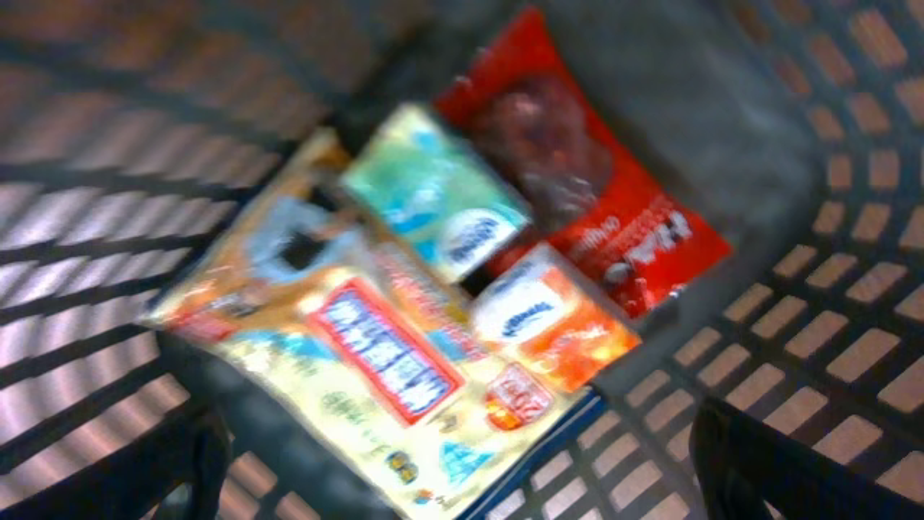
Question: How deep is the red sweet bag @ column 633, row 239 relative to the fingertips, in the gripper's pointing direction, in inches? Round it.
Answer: 6 in

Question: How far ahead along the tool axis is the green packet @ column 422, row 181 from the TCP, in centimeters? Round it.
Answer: 14 cm

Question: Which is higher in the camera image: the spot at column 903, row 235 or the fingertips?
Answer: the spot at column 903, row 235

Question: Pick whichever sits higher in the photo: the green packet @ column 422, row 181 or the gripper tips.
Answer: the green packet @ column 422, row 181

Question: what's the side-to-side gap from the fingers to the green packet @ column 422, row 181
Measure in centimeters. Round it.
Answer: 2 cm left

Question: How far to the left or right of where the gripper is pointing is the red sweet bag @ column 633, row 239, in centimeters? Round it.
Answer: 9 cm right

